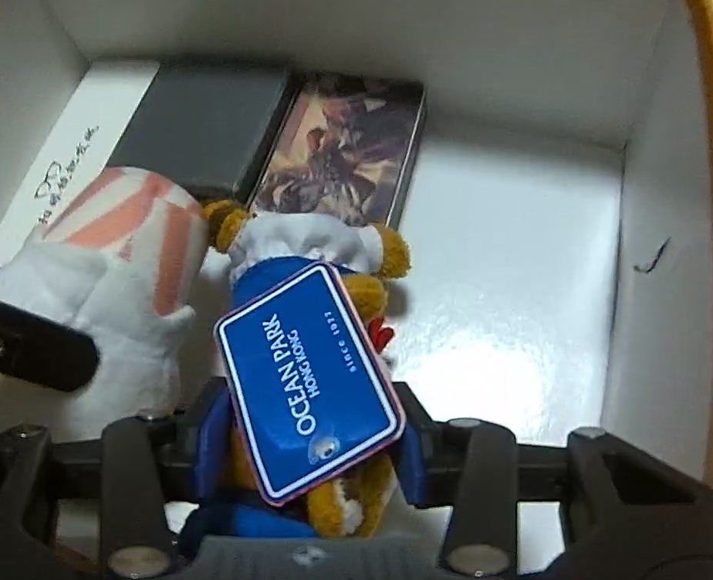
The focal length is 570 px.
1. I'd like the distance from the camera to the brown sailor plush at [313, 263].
15.1 centimetres
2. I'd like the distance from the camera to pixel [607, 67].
20.6 centimetres
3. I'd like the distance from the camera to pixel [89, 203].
17.6 centimetres
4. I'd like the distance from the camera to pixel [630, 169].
22.6 centimetres
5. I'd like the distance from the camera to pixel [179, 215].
18.4 centimetres
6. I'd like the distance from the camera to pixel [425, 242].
24.1 centimetres
